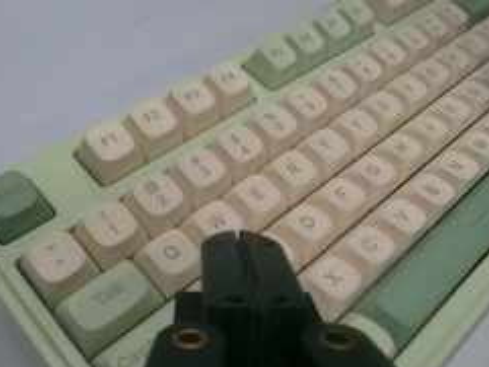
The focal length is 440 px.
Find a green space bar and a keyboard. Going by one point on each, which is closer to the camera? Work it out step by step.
Green space bar: pixel (398, 305), depth: about 13.3 cm
Keyboard: pixel (354, 140), depth: about 17.0 cm
Compare the depths: 13.3 < 17.0
Closer: green space bar
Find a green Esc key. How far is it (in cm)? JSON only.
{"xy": [13, 207], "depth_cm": 13.4}
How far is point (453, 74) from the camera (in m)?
0.200
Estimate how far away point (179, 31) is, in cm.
25.8
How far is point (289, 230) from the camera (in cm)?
14.4
